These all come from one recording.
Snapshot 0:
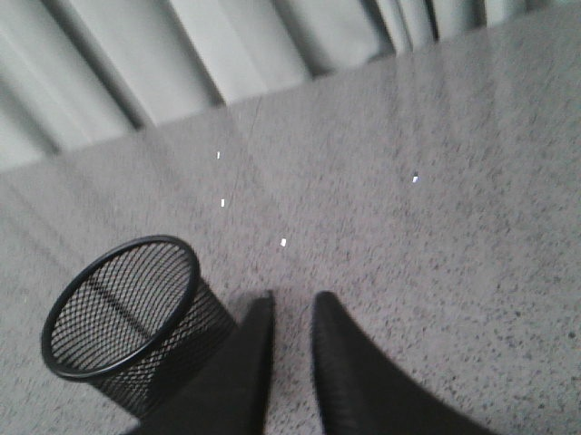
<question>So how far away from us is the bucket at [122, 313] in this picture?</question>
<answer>Approximately 28.4 centimeters</answer>
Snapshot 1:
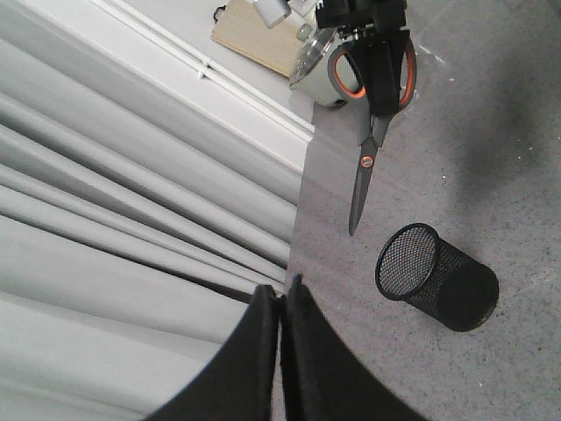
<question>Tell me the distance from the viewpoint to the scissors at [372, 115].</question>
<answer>Approximately 38.9 centimeters</answer>
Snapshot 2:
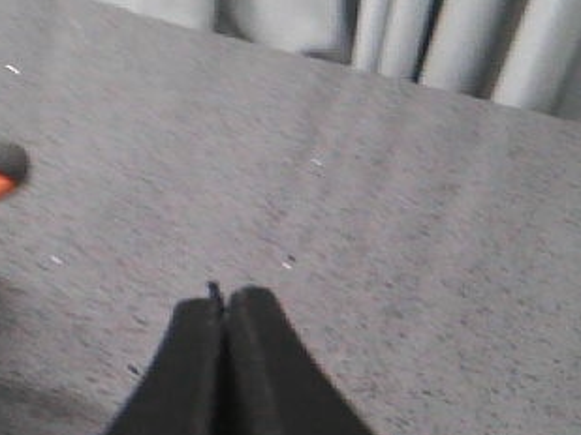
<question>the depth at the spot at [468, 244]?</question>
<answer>Approximately 55.3 centimeters</answer>
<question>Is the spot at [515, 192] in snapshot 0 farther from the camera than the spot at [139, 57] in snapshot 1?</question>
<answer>No</answer>
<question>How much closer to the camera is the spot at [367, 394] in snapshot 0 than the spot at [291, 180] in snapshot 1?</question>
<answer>102.1 centimeters</answer>
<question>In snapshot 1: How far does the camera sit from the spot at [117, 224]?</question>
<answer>Approximately 75.0 centimeters</answer>
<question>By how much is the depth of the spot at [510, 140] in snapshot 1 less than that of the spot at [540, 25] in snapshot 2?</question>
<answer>15.1 centimeters</answer>
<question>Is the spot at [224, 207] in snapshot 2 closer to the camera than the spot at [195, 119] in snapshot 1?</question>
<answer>Yes</answer>
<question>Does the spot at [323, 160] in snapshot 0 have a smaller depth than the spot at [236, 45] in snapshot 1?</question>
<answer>Yes</answer>
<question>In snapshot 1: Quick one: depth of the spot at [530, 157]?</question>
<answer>Approximately 50.8 centimeters</answer>
